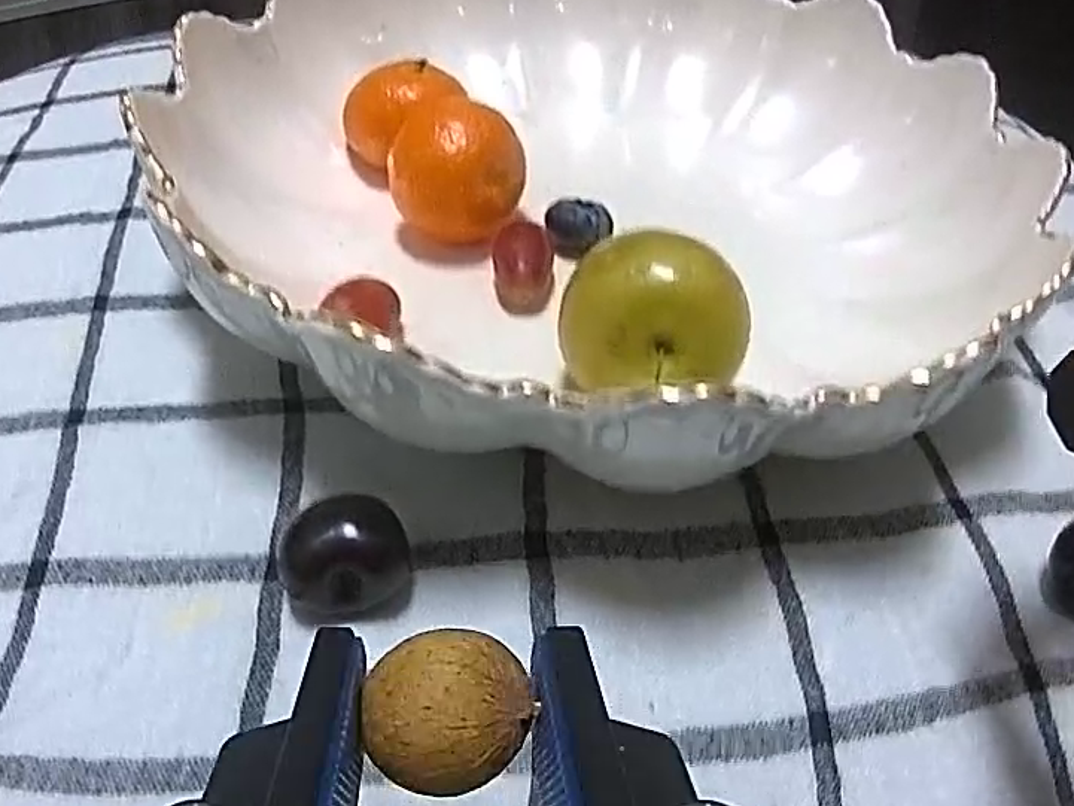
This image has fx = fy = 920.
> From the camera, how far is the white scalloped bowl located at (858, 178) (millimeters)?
around 300 millimeters
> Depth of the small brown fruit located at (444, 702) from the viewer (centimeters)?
around 10.3 centimeters
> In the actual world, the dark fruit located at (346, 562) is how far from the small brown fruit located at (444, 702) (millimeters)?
around 91 millimeters
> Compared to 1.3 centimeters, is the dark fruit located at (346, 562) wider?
yes
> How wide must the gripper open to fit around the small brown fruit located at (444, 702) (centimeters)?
around 2.2 centimeters
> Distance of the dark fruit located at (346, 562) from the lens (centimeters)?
around 19.1 centimeters
